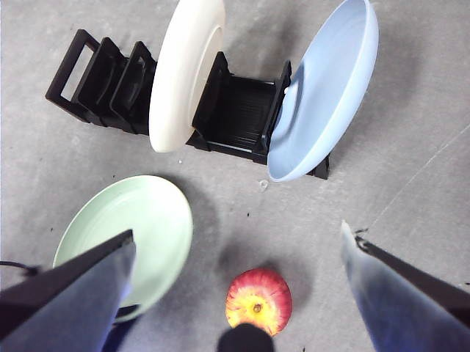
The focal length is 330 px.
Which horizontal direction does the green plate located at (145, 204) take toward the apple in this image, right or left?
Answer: Right
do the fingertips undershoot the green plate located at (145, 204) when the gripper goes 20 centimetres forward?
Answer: Yes
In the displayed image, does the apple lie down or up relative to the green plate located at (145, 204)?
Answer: Down
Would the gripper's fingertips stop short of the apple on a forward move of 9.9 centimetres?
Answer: Yes
